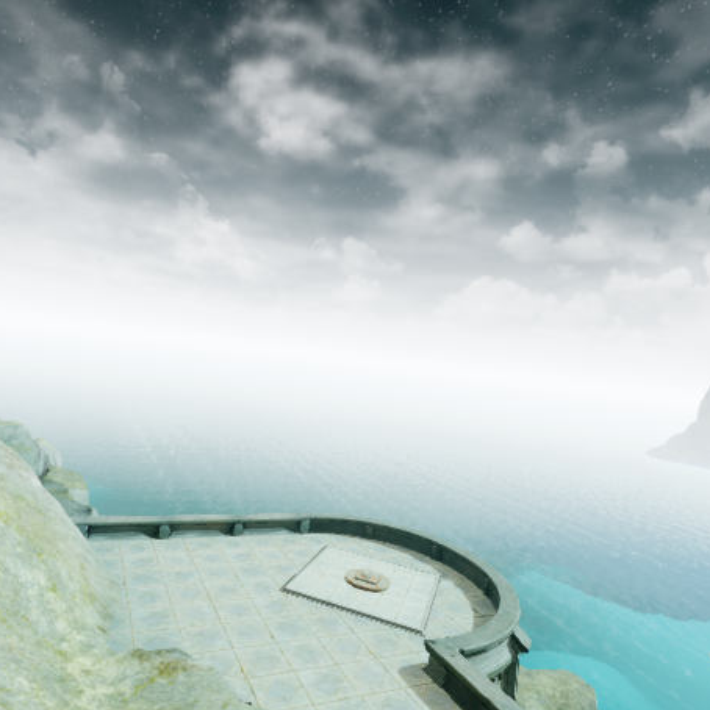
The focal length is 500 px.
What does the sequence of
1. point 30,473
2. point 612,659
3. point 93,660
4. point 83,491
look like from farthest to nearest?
point 612,659, point 83,491, point 30,473, point 93,660

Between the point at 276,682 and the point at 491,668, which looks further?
the point at 491,668

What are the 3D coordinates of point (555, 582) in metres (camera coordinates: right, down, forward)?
(20.83, 24.01, 58.13)

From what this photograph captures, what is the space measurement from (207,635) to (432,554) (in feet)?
43.7

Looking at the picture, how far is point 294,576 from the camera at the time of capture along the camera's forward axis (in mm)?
22381

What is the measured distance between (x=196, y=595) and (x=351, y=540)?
1024cm

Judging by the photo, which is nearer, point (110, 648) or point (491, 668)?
point (110, 648)

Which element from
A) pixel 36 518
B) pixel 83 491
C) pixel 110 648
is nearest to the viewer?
pixel 110 648

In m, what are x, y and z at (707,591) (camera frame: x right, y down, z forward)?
(49.05, 33.12, 79.55)

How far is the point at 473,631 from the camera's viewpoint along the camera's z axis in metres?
18.5

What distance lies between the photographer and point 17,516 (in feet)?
54.2

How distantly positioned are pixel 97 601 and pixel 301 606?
738cm

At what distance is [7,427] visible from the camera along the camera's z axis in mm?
25689

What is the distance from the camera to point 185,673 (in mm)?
14383

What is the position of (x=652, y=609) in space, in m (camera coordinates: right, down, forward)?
(36.73, 31.63, 70.19)

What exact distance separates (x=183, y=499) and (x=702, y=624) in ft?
214

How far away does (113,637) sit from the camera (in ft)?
52.4

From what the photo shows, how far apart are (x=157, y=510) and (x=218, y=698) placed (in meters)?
65.5

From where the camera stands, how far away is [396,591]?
22382 mm

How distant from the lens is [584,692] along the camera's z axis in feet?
99.0

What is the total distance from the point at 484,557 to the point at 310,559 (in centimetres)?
5498

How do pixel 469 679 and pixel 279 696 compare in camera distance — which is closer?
pixel 279 696

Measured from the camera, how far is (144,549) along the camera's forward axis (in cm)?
2253
